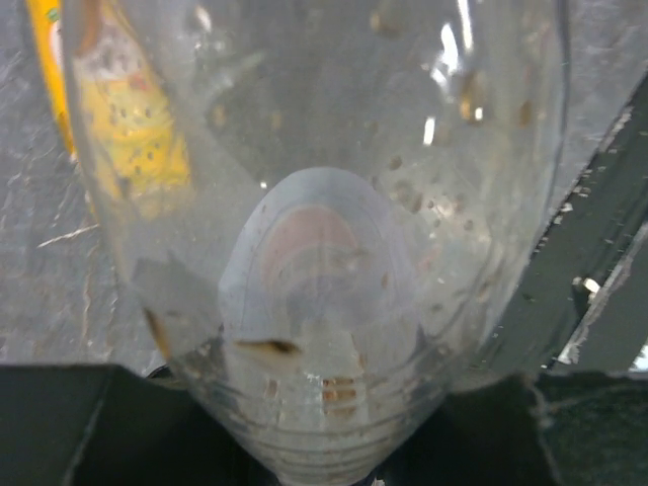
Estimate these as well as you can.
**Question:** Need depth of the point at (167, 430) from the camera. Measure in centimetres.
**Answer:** 3.2 centimetres.

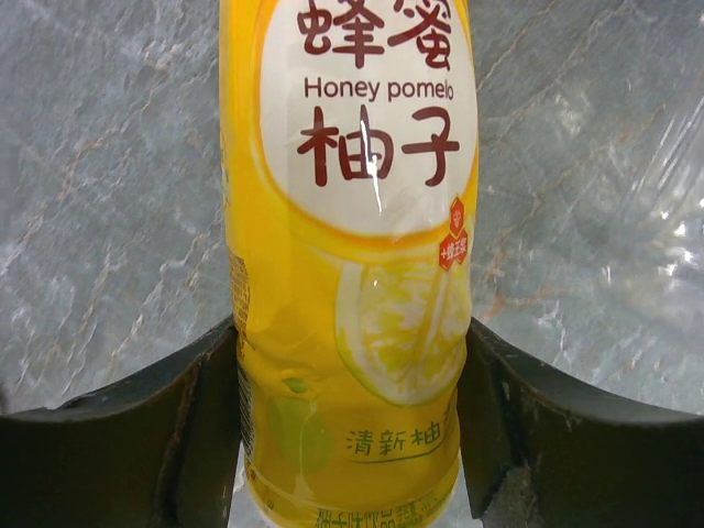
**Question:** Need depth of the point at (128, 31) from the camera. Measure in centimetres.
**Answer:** 14.5 centimetres.

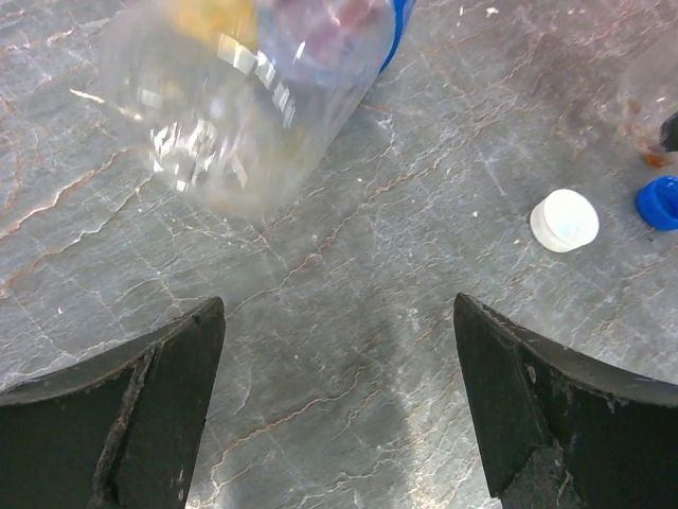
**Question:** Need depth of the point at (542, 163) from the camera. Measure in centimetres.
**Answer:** 23.8 centimetres.

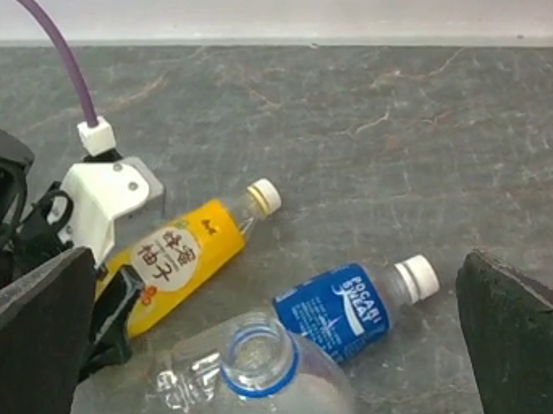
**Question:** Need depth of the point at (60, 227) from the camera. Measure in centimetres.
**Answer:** 40.3 centimetres.

